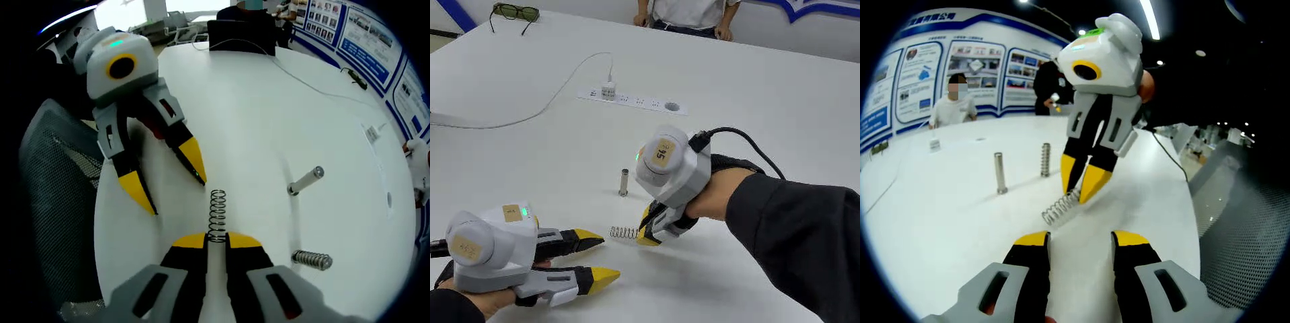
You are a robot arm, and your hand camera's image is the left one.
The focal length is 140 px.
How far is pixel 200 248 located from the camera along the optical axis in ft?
0.249

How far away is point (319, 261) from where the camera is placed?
0.259 ft

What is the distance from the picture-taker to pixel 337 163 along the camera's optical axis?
0.173 meters

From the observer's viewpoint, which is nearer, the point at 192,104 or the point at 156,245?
the point at 156,245

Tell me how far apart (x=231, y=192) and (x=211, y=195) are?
0.071ft

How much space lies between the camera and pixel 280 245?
5.11 inches

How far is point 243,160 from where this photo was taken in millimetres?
176

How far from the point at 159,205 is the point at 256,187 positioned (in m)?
0.117

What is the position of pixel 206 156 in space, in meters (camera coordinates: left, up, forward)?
(0.014, 0.012, 0.179)

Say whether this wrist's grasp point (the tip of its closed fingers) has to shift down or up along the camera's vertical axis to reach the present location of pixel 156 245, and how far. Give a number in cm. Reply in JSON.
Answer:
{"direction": "down", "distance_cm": 2.8}

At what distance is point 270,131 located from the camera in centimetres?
19.7

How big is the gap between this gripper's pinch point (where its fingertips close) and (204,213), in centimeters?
3.1

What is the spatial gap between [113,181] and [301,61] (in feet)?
2.166

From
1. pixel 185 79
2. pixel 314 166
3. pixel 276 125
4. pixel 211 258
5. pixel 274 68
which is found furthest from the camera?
pixel 274 68

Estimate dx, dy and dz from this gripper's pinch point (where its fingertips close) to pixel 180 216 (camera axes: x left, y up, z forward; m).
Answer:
(0.045, 0.006, 0.022)

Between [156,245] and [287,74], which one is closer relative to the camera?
[156,245]

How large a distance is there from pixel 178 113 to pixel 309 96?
0.962 ft

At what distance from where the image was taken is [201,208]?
151 mm

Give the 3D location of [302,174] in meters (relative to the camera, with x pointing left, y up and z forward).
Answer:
(-0.115, -0.010, 0.167)

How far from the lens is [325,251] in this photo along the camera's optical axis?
0.119 m

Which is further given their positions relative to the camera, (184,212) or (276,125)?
(276,125)

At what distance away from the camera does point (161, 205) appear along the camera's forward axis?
0.152 metres

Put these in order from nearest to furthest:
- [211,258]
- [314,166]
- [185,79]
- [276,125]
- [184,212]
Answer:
[211,258]
[184,212]
[314,166]
[276,125]
[185,79]

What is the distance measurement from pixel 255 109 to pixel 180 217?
0.644 feet

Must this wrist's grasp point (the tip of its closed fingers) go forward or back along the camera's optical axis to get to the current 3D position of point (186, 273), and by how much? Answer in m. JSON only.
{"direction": "back", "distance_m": 0.074}

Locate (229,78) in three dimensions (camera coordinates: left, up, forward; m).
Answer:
(-0.026, 0.189, 0.262)
